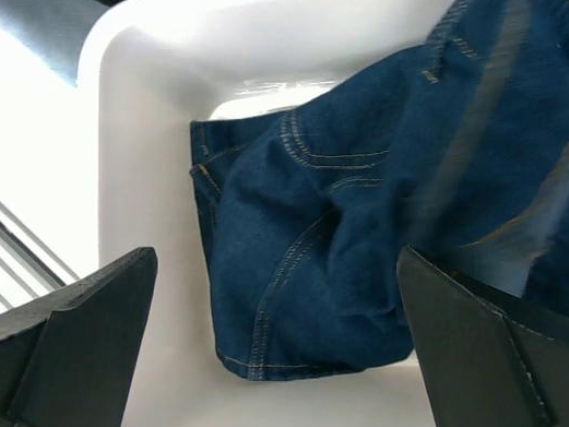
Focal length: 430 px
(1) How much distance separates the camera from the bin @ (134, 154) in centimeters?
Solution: 28.3
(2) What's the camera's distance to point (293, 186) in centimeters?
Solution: 27.9
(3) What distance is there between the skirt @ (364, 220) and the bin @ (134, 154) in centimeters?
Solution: 15.6
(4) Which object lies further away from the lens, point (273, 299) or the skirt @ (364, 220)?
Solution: point (273, 299)
